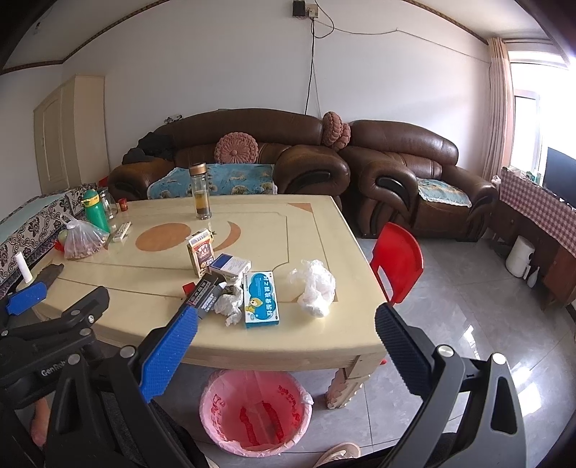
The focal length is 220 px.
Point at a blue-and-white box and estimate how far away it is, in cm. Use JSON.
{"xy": [261, 298], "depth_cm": 40.8}
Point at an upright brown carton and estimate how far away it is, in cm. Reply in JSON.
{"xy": [199, 251], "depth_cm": 48.0}
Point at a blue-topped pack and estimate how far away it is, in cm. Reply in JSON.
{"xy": [230, 265], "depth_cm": 51.4}
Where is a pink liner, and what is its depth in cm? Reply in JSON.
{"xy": [255, 410], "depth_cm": 58.1}
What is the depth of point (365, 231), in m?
1.55
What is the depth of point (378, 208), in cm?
146.4
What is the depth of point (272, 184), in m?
1.36
